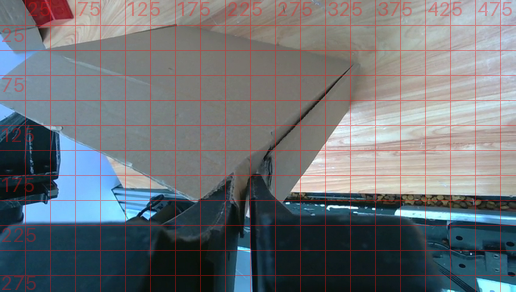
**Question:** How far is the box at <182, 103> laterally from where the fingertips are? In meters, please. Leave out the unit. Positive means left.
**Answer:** 0.042

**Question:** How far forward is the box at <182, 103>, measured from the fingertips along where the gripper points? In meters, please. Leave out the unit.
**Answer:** 0.047

